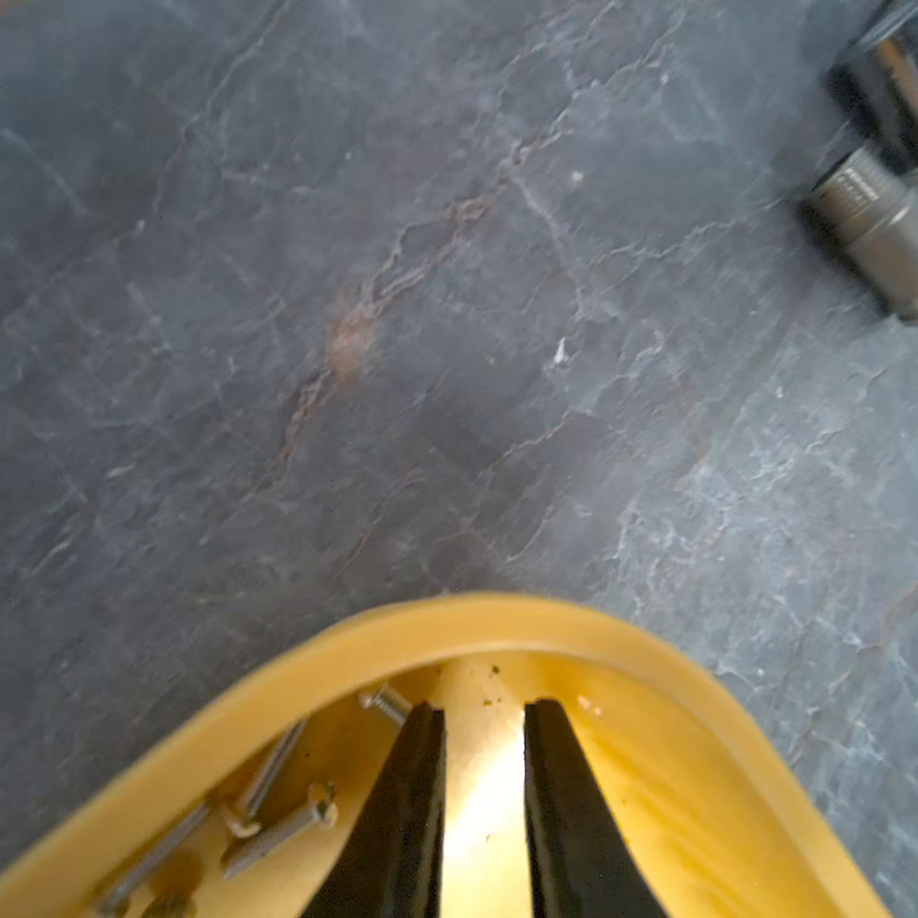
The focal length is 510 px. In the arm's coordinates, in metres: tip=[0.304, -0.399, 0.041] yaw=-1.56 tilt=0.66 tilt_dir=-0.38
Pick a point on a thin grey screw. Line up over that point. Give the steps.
Thin grey screw: at (319, 811)
Where the gripper would land: (449, 701)
Offset right in the image ~ -0.027 m
Offset up in the image ~ -0.018 m
Image right, in the arm's axes = (cos(yaw), sin(yaw)) = (cos(-1.56), sin(-1.56)) = (0.011, -1.000)
Image up, in the arm's axes = (-sin(yaw), cos(yaw)) = (1.000, 0.011)
Move = offset right * image right + offset up * image up = -0.027 * (0.011, -1.000) + (-0.018) * (1.000, 0.011) = (-0.018, 0.027) m
Target = tip + move = (0.304, -0.399) + (-0.018, 0.027) = (0.286, -0.372) m
Distance to move = sqrt((-0.018)**2 + 0.027**2) = 0.032 m
Lined up already (within 0.02 m)? 0.032 >= 0.02, so no
